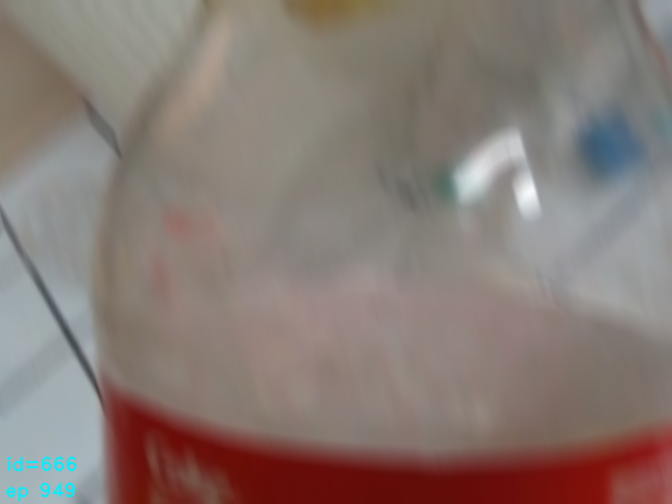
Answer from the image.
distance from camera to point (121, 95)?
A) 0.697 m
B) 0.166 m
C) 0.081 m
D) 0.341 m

D

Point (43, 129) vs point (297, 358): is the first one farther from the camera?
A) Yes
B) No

A

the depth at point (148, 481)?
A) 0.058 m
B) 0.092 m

A

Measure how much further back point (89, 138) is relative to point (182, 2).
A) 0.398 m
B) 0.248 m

B

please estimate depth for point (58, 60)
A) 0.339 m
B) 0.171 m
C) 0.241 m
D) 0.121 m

A

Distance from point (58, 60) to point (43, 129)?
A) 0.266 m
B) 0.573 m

A

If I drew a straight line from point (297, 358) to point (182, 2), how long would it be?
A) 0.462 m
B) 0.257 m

B

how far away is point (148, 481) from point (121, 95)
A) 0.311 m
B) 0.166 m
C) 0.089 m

A

